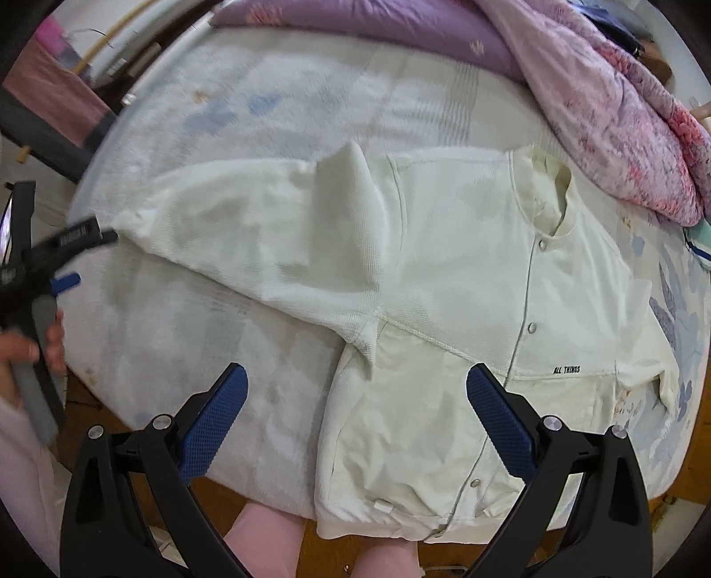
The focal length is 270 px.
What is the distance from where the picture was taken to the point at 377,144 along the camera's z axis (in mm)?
352

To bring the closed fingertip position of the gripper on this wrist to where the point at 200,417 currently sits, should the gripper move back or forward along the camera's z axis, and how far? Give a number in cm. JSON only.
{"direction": "back", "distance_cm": 5.2}

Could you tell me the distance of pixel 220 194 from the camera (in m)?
0.323

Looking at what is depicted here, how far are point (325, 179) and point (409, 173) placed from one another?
0.112 m

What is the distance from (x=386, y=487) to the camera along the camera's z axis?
10.56 inches

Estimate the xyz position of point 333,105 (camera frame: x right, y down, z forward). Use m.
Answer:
(-0.033, -0.289, 0.362)

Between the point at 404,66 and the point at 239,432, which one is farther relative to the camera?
the point at 404,66

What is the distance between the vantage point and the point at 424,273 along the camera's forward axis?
319 mm

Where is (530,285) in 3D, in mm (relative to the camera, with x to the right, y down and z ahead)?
(241, -4, 319)

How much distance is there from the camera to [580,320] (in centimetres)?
31.1

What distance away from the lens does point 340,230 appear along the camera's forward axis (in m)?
0.307

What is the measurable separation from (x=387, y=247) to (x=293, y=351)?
0.166 metres

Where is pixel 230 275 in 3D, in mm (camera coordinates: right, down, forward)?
(-154, -16, 316)

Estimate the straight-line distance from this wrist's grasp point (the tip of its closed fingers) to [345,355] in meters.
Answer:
0.181

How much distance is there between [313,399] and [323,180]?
26.8 cm

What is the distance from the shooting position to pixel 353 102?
1.191 feet

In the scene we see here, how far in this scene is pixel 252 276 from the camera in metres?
0.317

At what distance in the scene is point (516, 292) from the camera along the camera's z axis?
12.48 inches

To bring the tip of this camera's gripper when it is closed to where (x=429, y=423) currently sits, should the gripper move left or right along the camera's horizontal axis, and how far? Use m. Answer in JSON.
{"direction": "right", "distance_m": 0.090}

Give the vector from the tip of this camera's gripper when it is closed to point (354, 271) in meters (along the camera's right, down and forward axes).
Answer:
(-0.001, -0.055, 0.174)

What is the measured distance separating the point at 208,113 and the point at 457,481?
2.247 ft

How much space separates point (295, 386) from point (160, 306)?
0.226 m

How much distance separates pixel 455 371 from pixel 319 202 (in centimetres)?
26.5

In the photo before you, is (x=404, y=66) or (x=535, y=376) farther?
(x=404, y=66)
